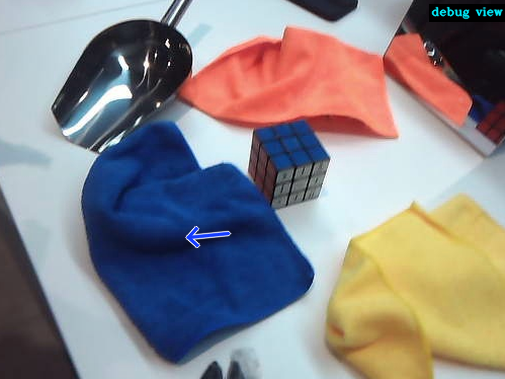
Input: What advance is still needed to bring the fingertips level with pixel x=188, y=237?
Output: approx. 10 inches
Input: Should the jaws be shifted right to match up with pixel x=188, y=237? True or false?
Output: false
